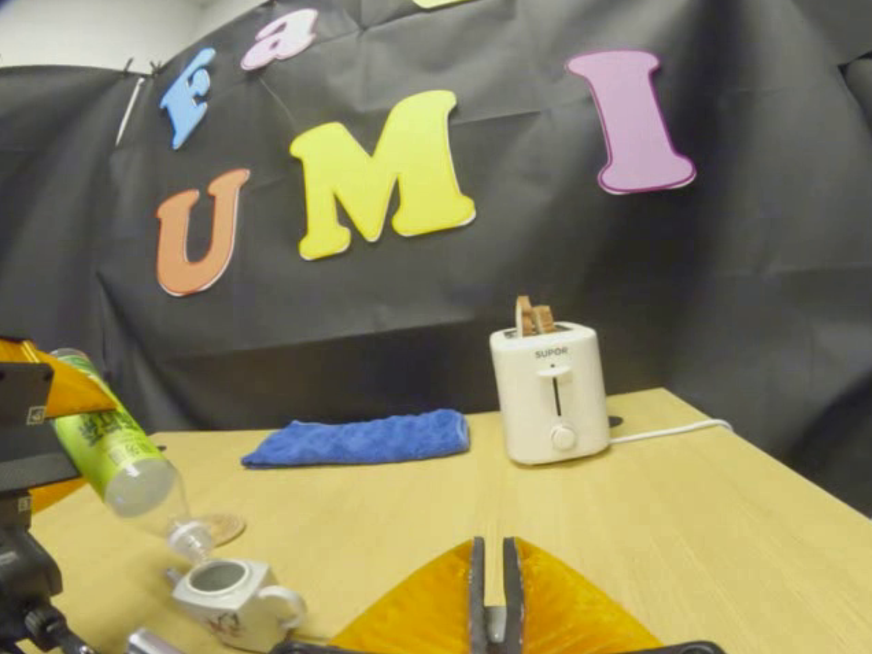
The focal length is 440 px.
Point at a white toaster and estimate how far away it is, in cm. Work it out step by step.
Position in the image: (547, 364)
Opposite edges: (499, 400), (602, 384)
Apparent size = sqrt((602 - 499)^2 + (400 - 384)^2) = 104 px
Actual size: about 11.8 cm
Distance = focal length * actual size / apparent size = 440 * 11.8 / 104 = 49.9 cm
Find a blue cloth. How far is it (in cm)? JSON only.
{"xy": [414, 436], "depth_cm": 61.3}
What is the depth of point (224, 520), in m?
0.370
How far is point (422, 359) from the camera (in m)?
0.737
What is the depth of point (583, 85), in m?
0.599
